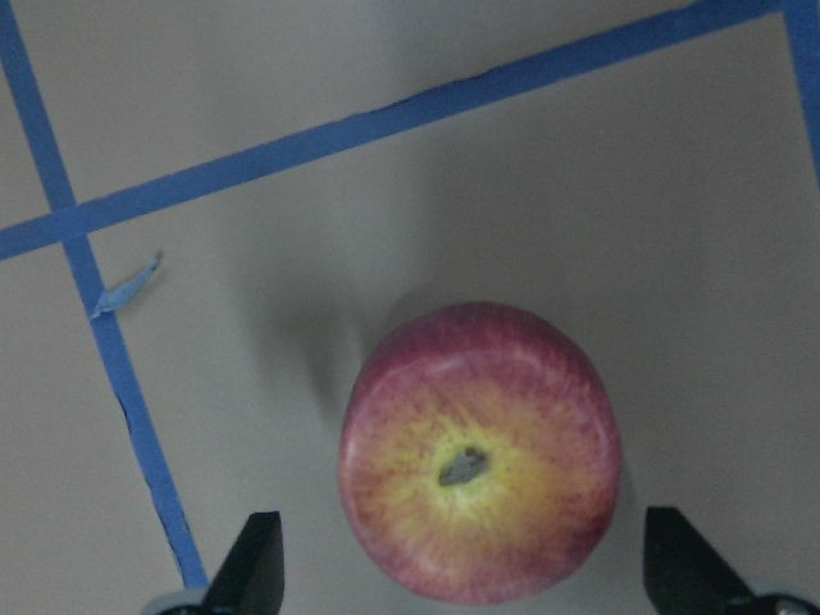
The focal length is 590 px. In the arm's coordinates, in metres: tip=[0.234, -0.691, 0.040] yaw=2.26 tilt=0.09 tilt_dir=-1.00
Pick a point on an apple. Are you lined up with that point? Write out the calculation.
Apple: at (481, 450)
Going straight down, the gripper lands at: (459, 522)
Offset right in the picture ~ 0.006 m
Offset up in the picture ~ 0.021 m
Picture right, in the arm's axes = (cos(yaw), sin(yaw)) = (cos(2.26), sin(2.26)) = (-0.636, 0.772)
Picture up, in the arm's axes = (-sin(yaw), cos(yaw)) = (-0.772, -0.636)
Move = offset right * picture right + offset up * picture up = 0.006 * (-0.636, 0.772) + 0.021 * (-0.772, -0.636) = (-0.020, -0.009) m
Goal = tip + move = (0.234, -0.691) + (-0.020, -0.009) = (0.214, -0.700) m
Length of the move = sqrt((-0.020)**2 + (-0.009)**2) = 0.022 m
Lined up (within 0.02 m)? 0.022 >= 0.02, so no
